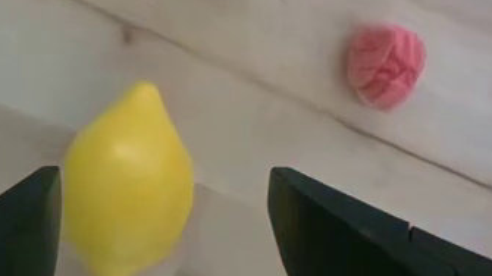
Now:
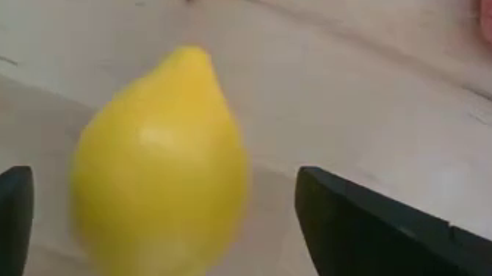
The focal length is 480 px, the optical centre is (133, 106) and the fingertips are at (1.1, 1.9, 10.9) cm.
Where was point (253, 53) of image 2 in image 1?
[179, 87]
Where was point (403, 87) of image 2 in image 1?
[290, 118]
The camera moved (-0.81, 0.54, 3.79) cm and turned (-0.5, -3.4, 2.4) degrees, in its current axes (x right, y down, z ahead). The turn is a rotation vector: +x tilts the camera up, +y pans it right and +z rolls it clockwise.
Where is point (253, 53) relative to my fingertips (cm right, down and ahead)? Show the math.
In image 1: (179, 87)
Lens distortion: small
Corrected for the turn = (179, 87) rotated by (0.5, 3.4, -2.4) degrees = (207, 80)
Parallax in x = 207 − 253 = -46 px
Pixels from centre = 207 − 133 = 74 px
Depth = (focal length × move right − pixels from centre × move ahead) ÷ parallax = (480 × (-0.81) − 74 × 3.79) ÷ (-46) = (-388.8 − 280.46) ÷ (-46) = -669.26 ÷ (-46) = 14.5 cm
Right of the camera = (x − centre x) × depth ÷ focal length = (253 − 133) × 14.5 ÷ 480 = 3.6 cm
Down from the camera = (y − centre y) × depth ÷ focal length = (53 − 106) × 14.5 ÷ 480 = -1.6 cm
From the fingertips = (right, down, depth) − fingertips = (3.6, -1.6, 14.5) − (1.1, 1.9, 10.9) = (2.5, -3.5, 3.6) cm
Between the fingers? no
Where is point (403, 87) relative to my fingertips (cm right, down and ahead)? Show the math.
In image 1: (290, 118)
Lens distortion: small
Corrected for the turn = (290, 118) rotated by (0.5, 3.4, -2.4) degrees = (322, 107)
Parallax in x = 322 − 403 = -81 px
Pixels from centre = 322 − 133 = 189 px
Depth = (focal length × move right − pixels from centre × move ahead) ÷ parallax = (480 × (-0.81) − 189 × 3.79) ÷ (-81) = (-388.8 − 716.31) ÷ (-81) = -1105.11 ÷ (-81) = 13.6 cm
Right of the camera = (x − centre x) × depth ÷ focal length = (403 − 133) × 13.6 ÷ 480 = 7.7 cm
Down from the camera = (y − centre y) × depth ÷ focal length = (87 − 106) × 13.6 ÷ 480 = -0.5 cm
From the fingertips = (right, down, depth) − fingertips = (7.7, -0.5, 13.6) − (1.1, 1.9, 10.9) = (6.6, -2.4, 2.7) cm
Between the fingers? no
